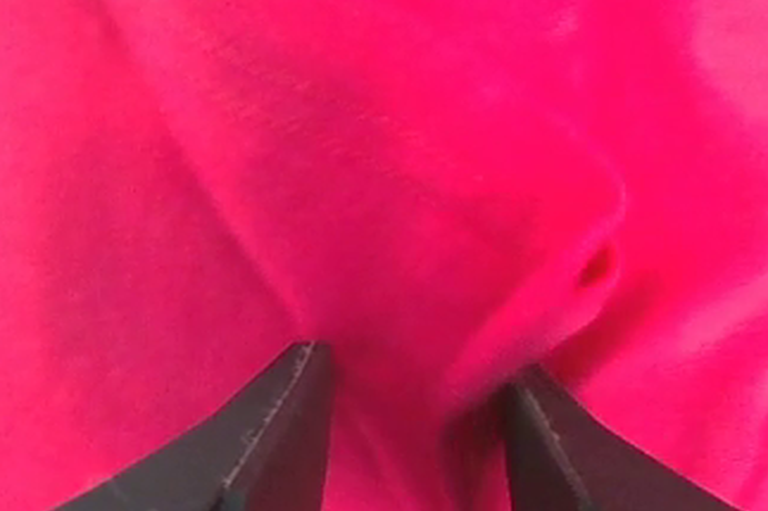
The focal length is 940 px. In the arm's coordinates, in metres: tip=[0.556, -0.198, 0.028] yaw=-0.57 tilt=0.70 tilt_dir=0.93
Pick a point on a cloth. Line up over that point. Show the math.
Cloth: at (707, 46)
Where the gripper would land: (407, 367)
Offset right in the image ≈ 0.044 m
Offset up in the image ≈ 0.051 m
Image right, in the arm's axes = (cos(yaw), sin(yaw)) = (cos(-0.57), sin(-0.57)) = (0.842, -0.540)
Image up, in the arm's axes = (-sin(yaw), cos(yaw)) = (0.540, 0.842)
Move = offset right × image right + offset up × image up = 0.044 × (0.842, -0.540) + 0.051 × (0.540, 0.842) = (0.065, 0.019) m
Goal = tip + move = (0.556, -0.198) + (0.065, 0.019) = (0.621, -0.179) m
Length of the move = √(0.065² + 0.019²) = 0.068 m
Lined up already (within 0.02 m)? 0.068 ≥ 0.02, so no
